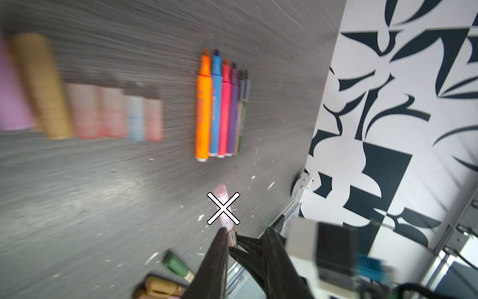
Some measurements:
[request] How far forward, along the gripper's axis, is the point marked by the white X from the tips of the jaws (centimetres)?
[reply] About 4.6 cm.
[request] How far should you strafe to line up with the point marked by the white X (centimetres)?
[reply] Left: 1.7 cm.
